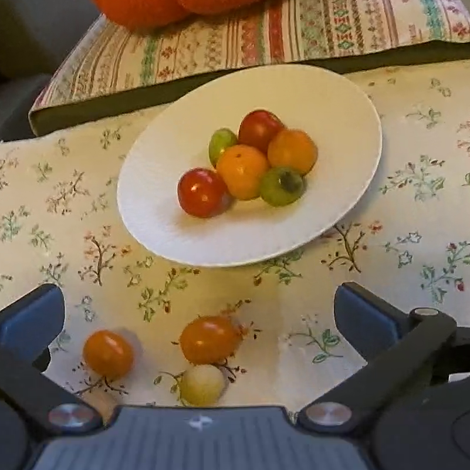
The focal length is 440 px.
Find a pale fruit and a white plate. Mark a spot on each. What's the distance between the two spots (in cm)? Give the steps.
Pale fruit: pixel (202, 384), depth: about 23.6 cm
White plate: pixel (342, 116), depth: about 32.5 cm
Offset across the image: about 20.2 cm
Depth offset = 32.5 - 23.6 = 8.9 cm
Distance = sqrt(offset across the image^2 + depth offset^2) = sqrt(20.2^2 + 8.9^2) = 22.1 cm
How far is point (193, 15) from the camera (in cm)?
49.0
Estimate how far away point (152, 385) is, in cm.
26.8
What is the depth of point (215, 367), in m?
0.248
